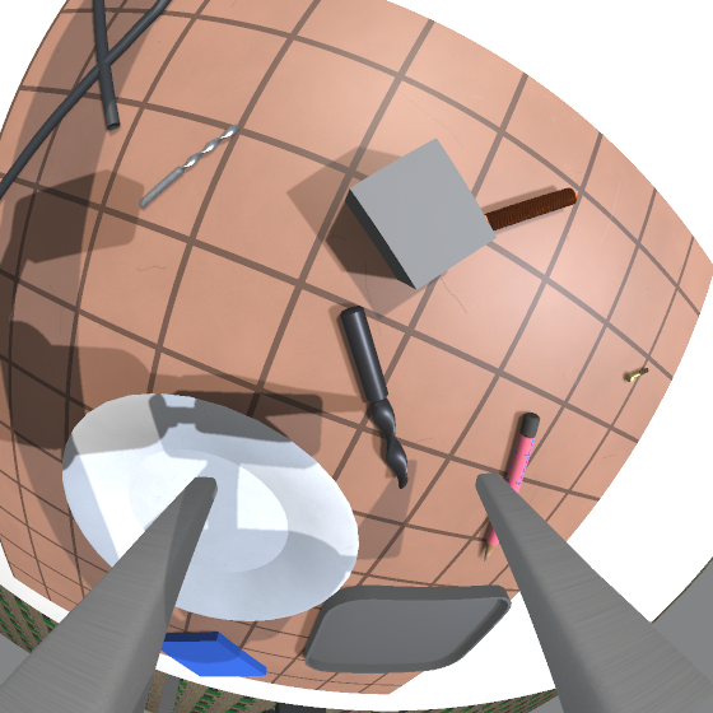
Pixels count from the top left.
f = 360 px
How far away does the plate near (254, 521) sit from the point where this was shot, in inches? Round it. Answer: 6 in from the camera.
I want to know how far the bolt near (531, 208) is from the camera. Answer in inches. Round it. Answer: 5 in, roughly.
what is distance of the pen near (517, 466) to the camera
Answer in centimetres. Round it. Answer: It's about 16 cm away.
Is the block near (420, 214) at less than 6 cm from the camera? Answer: nope
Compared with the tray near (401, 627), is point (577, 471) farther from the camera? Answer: nope
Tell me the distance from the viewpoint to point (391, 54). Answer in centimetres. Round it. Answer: The camera is 11 cm from point (391, 54).
